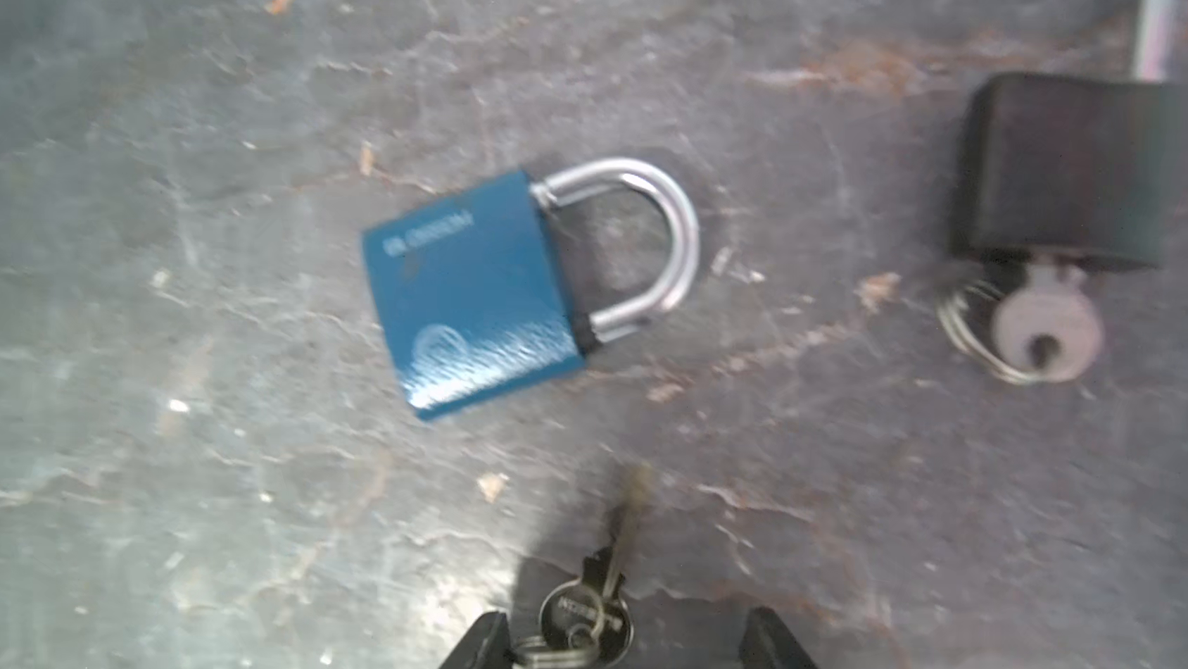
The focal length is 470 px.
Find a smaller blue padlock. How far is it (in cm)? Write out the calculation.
Location: (483, 327)
Edge pixels: (382, 325), (697, 220)
Size in the image = sqrt((697 - 382)^2 + (325 - 220)^2) = 332 px
Physical size: about 6.2 cm
Depth = focal length * physical size / size in the image = 470 * 6.2 / 332 = 8.8 cm
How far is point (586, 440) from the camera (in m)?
0.10
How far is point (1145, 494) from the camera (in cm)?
9.0
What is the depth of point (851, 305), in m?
0.10
